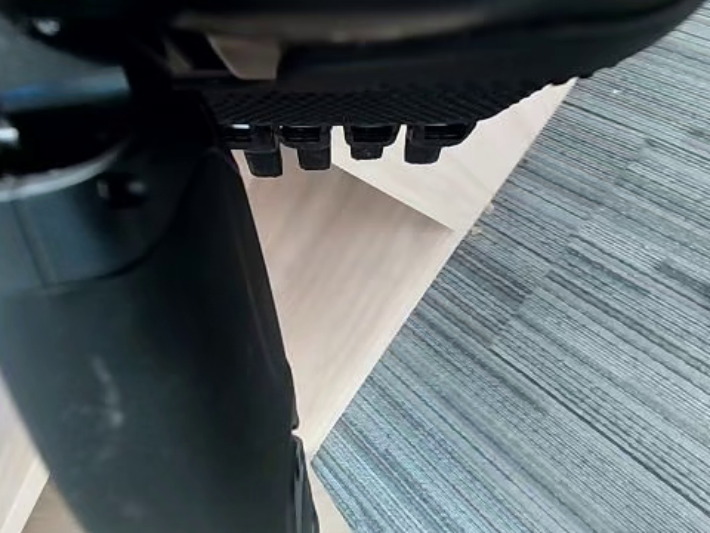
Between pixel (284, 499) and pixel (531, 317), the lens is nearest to pixel (284, 499).
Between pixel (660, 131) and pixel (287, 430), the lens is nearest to pixel (287, 430).
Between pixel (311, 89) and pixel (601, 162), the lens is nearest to pixel (311, 89).
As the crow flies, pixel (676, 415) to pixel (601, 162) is 0.310m.
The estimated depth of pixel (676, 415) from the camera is 0.509m.
